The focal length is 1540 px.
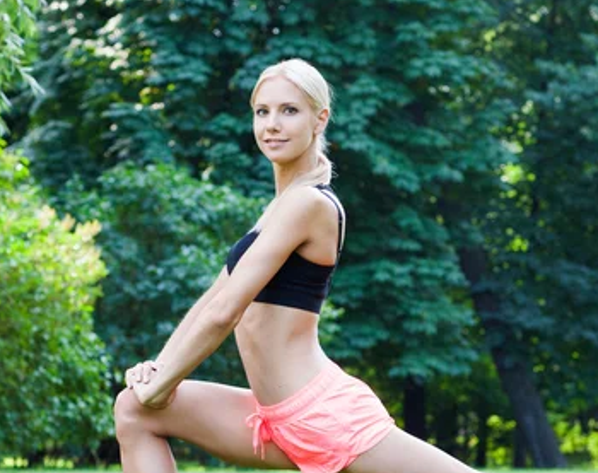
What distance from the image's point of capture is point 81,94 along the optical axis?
34.7 m

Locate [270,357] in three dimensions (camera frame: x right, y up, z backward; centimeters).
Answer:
(-11, -49, -621)

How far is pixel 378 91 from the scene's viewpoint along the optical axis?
31.8 meters

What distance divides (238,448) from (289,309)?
65 centimetres

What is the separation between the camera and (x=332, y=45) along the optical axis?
3203cm

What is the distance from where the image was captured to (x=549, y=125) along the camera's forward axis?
124ft

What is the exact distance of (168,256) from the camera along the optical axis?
28053 mm

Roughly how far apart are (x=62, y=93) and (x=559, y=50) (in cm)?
1239

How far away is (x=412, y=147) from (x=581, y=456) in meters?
27.6

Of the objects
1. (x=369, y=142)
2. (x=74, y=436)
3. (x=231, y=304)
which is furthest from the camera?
(x=369, y=142)

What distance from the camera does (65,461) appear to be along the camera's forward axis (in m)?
37.4

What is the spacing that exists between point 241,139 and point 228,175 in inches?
52.9

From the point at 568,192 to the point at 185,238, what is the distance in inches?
508

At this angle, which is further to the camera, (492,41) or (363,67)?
(492,41)

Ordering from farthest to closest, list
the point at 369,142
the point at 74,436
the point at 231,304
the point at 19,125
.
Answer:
the point at 19,125 > the point at 369,142 > the point at 74,436 > the point at 231,304

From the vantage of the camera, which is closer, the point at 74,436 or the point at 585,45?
the point at 74,436

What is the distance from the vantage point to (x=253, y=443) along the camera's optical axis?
633cm

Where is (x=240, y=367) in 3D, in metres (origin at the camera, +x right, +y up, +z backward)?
(-1.09, -2.44, -28.59)

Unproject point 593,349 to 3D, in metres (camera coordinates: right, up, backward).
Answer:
(7.17, -2.74, -37.16)

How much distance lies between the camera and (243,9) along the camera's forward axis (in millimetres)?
32130

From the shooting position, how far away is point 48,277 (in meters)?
19.9

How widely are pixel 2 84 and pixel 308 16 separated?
20397 millimetres

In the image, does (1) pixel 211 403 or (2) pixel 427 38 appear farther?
(2) pixel 427 38
